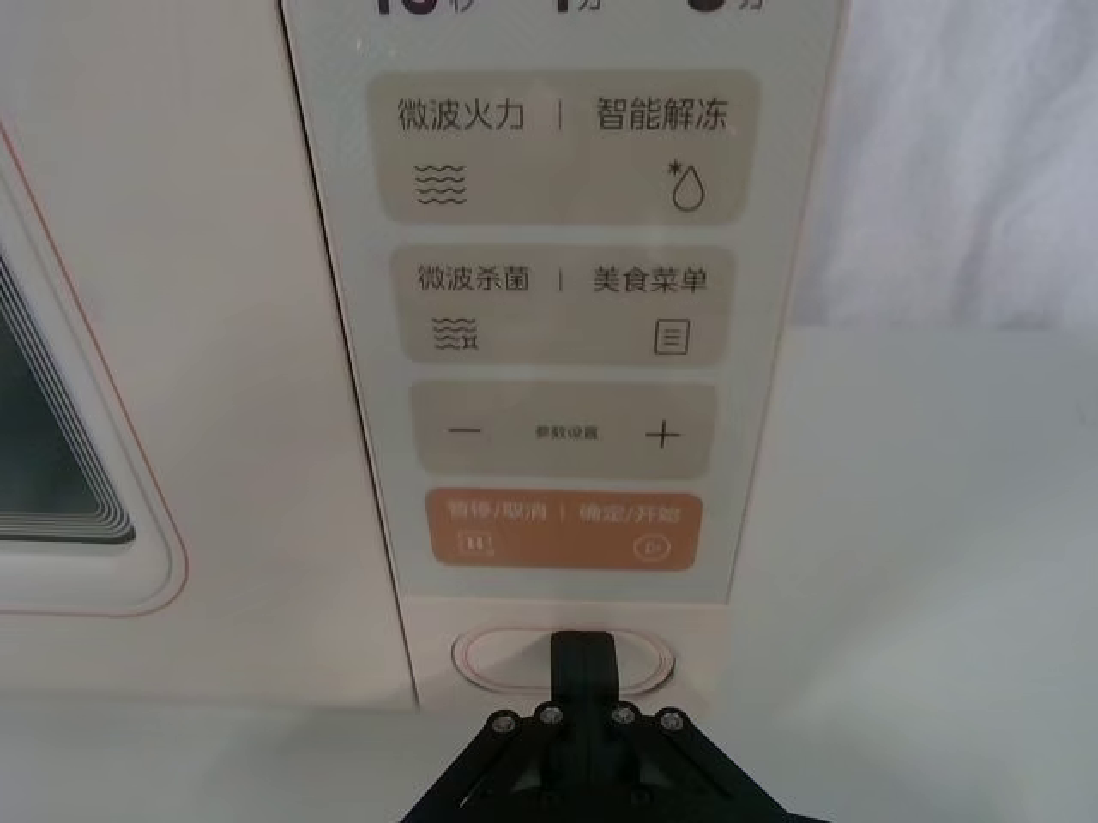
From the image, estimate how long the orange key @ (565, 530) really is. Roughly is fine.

around 0.06 meters

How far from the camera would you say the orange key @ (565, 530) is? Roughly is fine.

Roughly 0.15 meters from the viewpoint.

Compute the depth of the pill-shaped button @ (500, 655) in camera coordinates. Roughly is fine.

Roughly 0.17 meters from the viewpoint.

